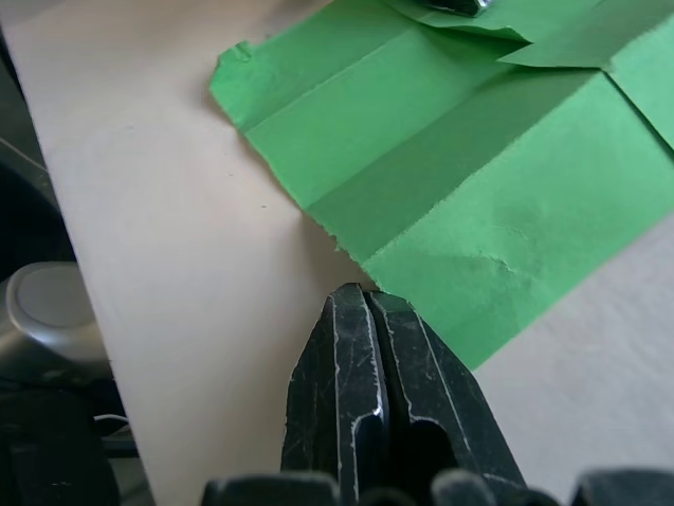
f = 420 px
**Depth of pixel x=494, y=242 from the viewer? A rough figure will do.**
11 cm

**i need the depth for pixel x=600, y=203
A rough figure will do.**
10 cm

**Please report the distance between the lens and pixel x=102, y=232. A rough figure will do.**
13 cm

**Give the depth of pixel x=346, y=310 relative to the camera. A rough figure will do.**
8 cm

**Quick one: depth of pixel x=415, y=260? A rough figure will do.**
9 cm

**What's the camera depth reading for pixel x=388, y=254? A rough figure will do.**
9 cm

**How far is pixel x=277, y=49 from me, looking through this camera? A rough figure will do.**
15 cm

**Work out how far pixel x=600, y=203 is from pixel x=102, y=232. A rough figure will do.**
14 cm

